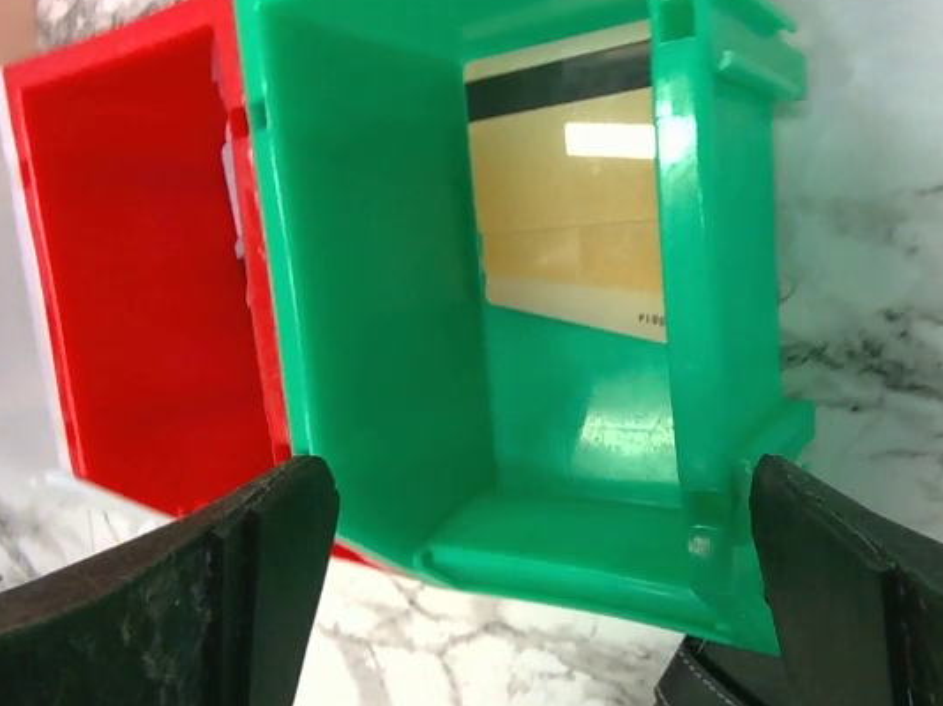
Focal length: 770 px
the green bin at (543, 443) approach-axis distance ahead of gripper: 6.1 centimetres
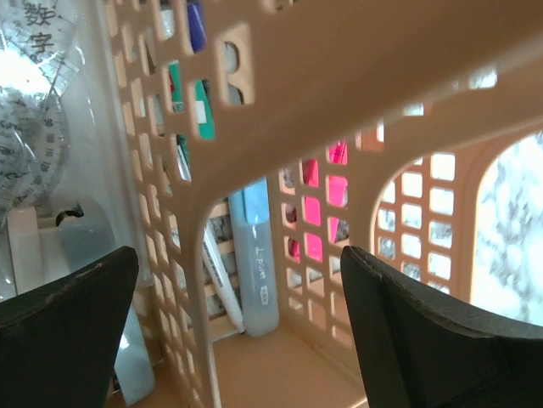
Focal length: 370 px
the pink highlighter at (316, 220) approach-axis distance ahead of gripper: 5.2 centimetres
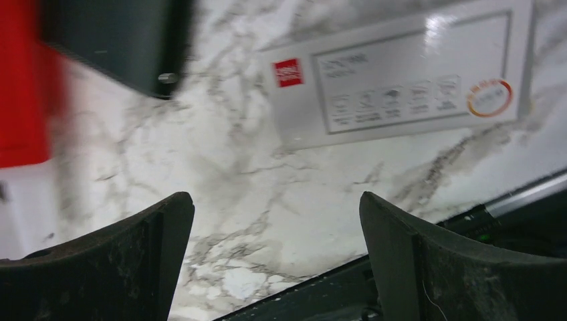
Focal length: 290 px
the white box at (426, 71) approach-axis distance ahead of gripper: 5.7 centimetres
